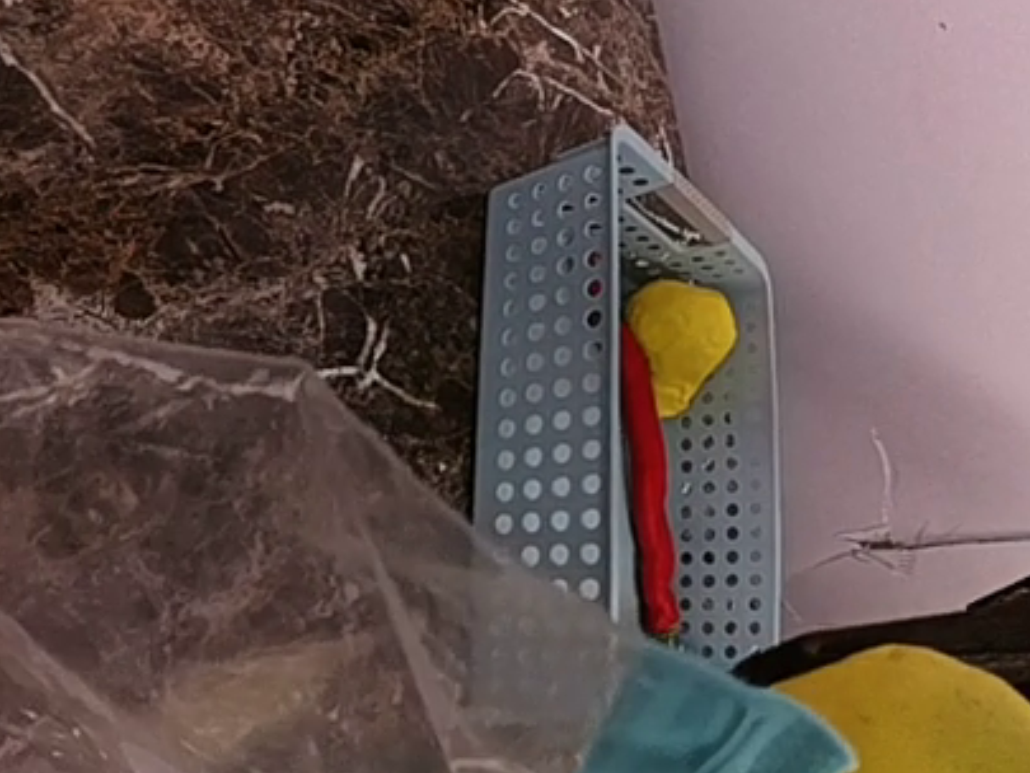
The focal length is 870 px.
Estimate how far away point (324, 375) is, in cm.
34.5
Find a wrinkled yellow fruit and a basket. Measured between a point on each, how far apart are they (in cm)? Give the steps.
Wrinkled yellow fruit: pixel (682, 326), depth ~ 51.4 cm
Basket: pixel (609, 219), depth ~ 39.1 cm
Offset across the image ~ 6.3 cm
Depth offset = 51.4 - 39.1 = 12.3 cm
Distance = sqrt(offset across the image**2 + depth offset**2) = sqrt(6.3**2 + 12.3**2) = 13.8 cm
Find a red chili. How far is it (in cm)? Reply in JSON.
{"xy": [644, 430], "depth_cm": 52.8}
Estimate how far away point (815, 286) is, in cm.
72.0
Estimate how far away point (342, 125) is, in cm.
36.2
